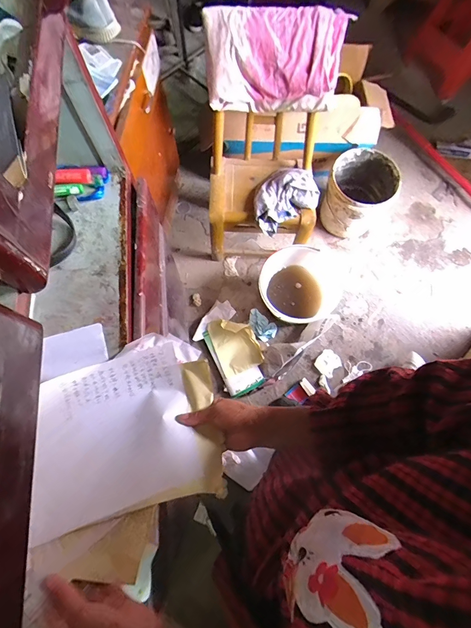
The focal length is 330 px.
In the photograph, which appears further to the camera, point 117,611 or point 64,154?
point 64,154

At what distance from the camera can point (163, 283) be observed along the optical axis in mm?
747

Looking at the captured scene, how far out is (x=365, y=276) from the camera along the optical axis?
1330 millimetres

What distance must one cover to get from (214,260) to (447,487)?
1201 mm

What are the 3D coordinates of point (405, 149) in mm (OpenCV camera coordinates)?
(760, -738, 1461)

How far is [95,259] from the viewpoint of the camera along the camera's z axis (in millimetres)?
570

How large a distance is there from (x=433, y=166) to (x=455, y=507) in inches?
60.97

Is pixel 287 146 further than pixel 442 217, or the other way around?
pixel 442 217

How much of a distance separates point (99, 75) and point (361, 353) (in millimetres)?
1179

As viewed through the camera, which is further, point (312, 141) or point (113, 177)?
point (312, 141)

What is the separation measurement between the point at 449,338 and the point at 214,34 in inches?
48.64

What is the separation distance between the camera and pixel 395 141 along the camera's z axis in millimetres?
1462

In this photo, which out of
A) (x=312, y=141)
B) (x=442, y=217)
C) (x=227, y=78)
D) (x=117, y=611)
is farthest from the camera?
(x=442, y=217)

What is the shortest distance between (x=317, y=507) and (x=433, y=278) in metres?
1.357

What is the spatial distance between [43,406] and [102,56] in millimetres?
812

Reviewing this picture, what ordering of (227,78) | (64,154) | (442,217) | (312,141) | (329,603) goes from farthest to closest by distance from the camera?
(442,217) > (312,141) > (227,78) > (64,154) > (329,603)

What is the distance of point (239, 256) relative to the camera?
4.414 feet

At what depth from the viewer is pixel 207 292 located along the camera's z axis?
4.393 ft

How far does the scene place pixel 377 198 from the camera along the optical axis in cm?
131.7

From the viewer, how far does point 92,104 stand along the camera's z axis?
0.485m

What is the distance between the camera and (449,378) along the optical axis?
1.033 ft

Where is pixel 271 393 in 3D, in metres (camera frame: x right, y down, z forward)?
(0.134, 0.293, 1.203)

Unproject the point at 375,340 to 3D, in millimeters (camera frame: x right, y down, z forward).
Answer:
(545, 103, 1268)
